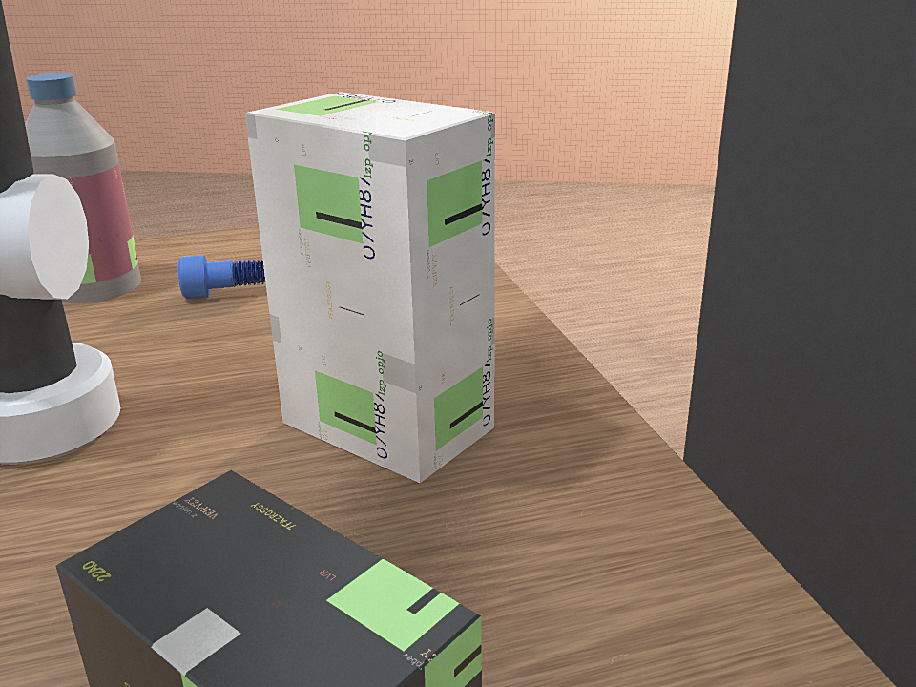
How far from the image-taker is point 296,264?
0.42 m

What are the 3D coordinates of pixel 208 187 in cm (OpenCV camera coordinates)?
(-90.3, -56.4, 313.6)

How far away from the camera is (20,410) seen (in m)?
0.43

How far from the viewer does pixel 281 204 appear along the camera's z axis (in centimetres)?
41.3

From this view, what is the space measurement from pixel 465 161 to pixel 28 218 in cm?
20.4

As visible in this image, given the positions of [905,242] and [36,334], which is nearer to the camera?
[36,334]

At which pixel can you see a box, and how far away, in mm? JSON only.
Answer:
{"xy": [380, 272], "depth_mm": 388}

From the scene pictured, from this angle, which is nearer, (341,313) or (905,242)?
(341,313)

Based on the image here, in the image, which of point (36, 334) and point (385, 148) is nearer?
point (385, 148)

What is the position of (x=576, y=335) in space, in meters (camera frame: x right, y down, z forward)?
(0.271, -0.019, 1.981)

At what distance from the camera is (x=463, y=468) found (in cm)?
43.8

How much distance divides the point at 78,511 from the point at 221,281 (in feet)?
0.84

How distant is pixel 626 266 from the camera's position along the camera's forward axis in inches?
92.99

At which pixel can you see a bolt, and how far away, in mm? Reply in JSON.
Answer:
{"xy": [216, 275], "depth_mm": 630}

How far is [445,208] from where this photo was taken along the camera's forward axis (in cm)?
38.4

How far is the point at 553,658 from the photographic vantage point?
0.32 metres

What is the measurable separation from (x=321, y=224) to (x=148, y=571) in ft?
0.63

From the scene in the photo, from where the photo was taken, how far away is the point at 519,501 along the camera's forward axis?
0.41 meters

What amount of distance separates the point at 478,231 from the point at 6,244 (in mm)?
219
